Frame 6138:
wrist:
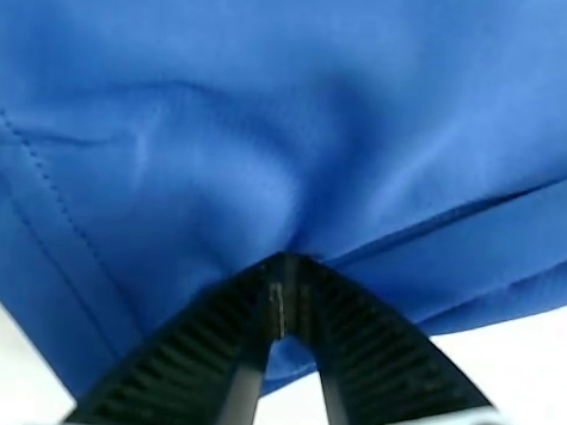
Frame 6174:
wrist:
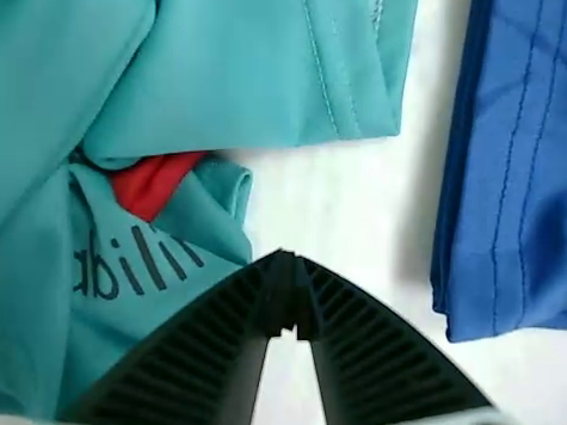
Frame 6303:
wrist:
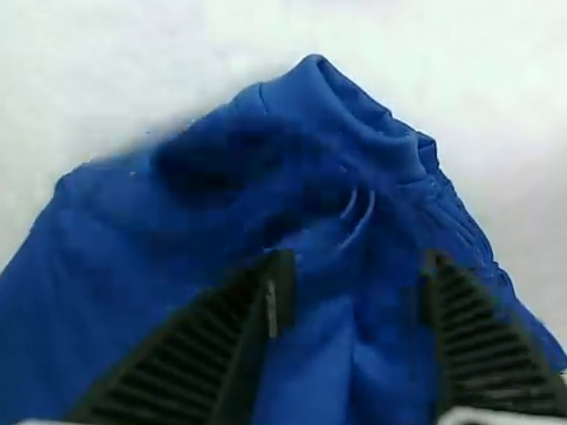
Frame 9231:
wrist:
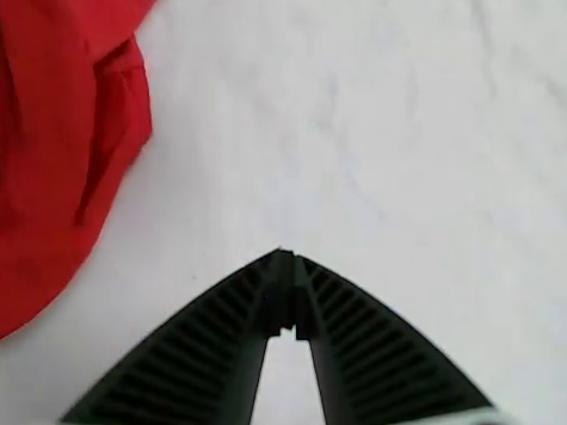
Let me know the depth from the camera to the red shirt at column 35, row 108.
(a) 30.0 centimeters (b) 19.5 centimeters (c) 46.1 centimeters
b
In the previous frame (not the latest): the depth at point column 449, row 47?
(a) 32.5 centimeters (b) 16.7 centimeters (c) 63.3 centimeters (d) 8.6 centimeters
b
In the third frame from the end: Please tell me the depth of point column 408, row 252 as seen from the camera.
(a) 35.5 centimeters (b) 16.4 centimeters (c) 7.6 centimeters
b
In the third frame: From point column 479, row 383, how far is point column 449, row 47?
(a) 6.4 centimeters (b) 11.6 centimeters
b
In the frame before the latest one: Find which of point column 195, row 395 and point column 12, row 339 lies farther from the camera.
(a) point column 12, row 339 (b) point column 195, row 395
a
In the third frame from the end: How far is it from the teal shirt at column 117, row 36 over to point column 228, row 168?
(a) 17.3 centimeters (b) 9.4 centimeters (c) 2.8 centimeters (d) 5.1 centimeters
d
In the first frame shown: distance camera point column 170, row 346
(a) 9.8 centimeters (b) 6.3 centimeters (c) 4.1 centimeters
a
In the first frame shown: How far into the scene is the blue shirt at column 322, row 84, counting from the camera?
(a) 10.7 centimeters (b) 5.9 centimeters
a
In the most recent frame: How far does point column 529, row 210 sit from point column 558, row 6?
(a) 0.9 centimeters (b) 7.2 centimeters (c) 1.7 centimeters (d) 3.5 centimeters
b
